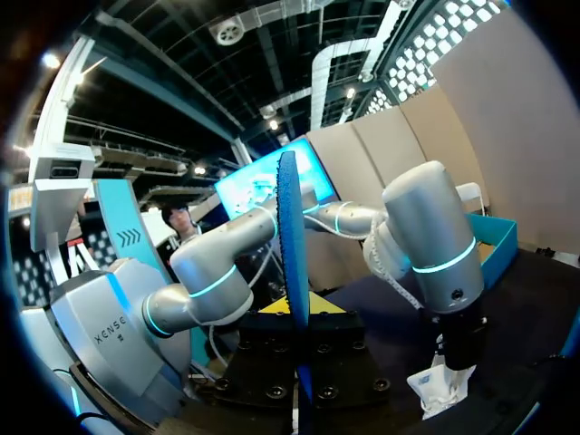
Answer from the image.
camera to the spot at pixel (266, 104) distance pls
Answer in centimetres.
about 455.2 cm
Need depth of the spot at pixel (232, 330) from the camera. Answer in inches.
about 42.7 in
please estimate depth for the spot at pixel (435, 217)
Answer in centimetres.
about 16.5 cm
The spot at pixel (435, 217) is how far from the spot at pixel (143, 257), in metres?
about 2.617 m
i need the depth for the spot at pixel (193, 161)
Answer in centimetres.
about 515.5 cm
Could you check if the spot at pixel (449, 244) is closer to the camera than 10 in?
yes
